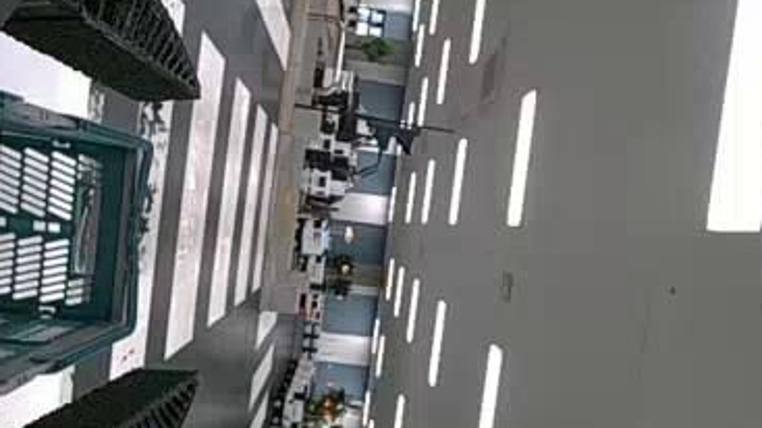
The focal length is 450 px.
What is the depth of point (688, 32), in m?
2.26
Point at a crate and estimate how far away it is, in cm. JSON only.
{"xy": [71, 179], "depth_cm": 45.0}
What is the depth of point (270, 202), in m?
6.44
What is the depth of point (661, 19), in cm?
248.6
